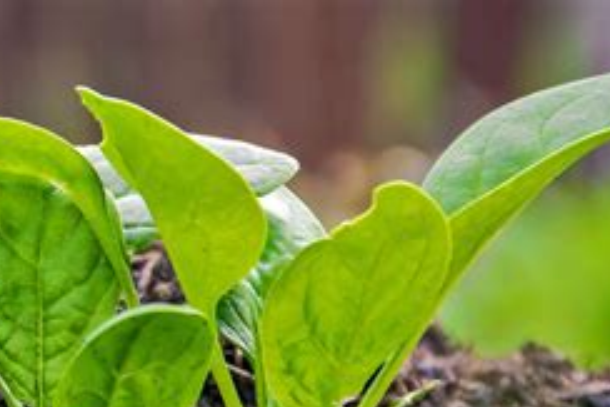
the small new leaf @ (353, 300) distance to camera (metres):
0.514
